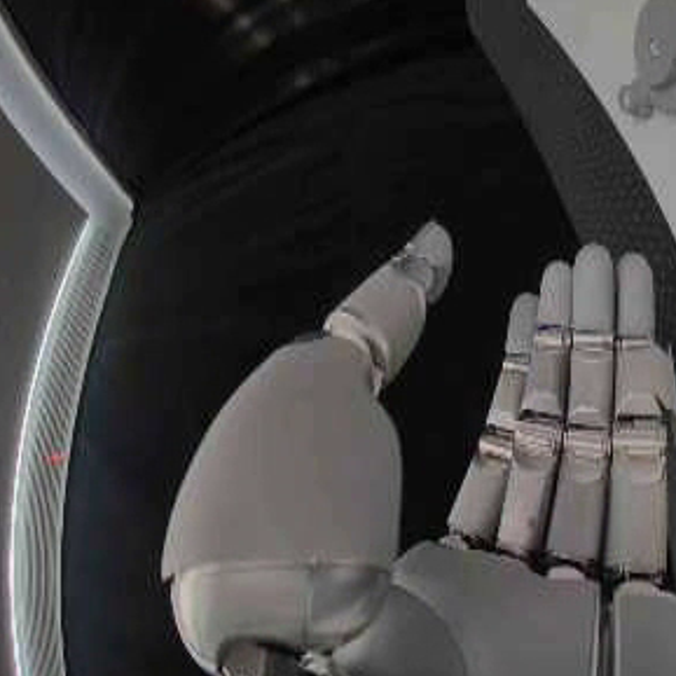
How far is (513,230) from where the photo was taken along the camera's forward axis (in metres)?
0.616

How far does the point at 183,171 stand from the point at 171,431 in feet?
3.352

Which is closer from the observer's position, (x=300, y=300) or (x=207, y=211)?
(x=300, y=300)

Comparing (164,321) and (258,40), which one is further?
(164,321)

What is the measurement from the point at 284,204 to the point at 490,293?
659mm

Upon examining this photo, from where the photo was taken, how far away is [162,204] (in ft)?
4.913

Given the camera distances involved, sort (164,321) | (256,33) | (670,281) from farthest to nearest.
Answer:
(164,321) > (256,33) > (670,281)

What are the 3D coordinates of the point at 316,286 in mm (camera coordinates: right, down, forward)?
(-54, -103, 818)

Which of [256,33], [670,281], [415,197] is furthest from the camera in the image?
[256,33]

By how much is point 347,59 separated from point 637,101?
1.061 m

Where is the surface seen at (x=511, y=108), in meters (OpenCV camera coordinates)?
(0.424, -0.505, 0.691)

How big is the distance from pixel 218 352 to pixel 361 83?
83.3 centimetres

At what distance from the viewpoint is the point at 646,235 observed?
0.147 m

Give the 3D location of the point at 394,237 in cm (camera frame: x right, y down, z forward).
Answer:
(12.8, -19.2, 74.8)

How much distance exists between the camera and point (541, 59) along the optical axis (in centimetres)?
24.2

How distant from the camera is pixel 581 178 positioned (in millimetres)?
225

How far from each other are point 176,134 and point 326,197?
35.95 inches

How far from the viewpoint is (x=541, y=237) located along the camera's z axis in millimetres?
581

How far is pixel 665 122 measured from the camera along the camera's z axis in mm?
104

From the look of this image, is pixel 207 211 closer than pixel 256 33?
No

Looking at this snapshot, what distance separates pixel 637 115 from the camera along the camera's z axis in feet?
0.390

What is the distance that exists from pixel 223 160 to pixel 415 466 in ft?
4.087

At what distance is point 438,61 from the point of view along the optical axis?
86.0cm
